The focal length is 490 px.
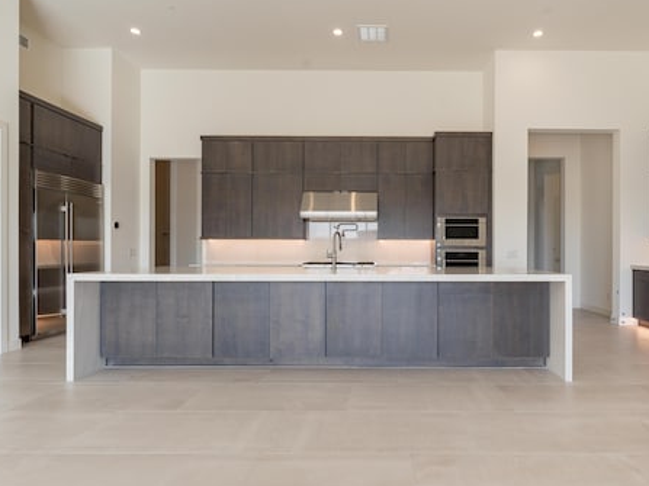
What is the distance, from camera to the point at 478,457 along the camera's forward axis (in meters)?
2.34

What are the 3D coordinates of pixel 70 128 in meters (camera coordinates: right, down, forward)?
(-3.08, -1.41, 6.36)

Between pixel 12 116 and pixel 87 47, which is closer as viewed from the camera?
pixel 12 116

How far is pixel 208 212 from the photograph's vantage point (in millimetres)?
7293

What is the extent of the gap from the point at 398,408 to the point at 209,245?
5.08 metres

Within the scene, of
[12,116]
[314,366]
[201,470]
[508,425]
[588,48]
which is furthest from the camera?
[588,48]

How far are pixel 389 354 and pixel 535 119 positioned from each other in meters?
4.31

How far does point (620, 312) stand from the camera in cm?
639

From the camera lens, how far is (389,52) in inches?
265

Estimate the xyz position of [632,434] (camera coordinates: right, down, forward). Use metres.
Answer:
(1.71, 1.06, 2.54)

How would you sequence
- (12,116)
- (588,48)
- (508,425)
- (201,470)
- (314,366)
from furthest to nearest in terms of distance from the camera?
1. (588,48)
2. (12,116)
3. (314,366)
4. (508,425)
5. (201,470)

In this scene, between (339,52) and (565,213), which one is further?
(565,213)

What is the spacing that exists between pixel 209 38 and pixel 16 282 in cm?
368

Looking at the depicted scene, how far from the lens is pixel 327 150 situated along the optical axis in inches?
280

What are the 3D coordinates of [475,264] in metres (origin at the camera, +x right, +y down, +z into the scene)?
(2.12, 0.30, 6.64)

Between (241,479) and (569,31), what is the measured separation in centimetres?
625

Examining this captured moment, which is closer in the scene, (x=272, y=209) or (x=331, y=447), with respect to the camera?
(x=331, y=447)

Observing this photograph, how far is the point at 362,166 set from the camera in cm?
705

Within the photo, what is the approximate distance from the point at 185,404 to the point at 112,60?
218 inches

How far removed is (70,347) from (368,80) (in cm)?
547

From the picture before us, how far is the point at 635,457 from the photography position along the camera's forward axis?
7.40 ft

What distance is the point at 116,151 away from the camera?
7.17m

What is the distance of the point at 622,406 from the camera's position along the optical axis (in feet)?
9.87
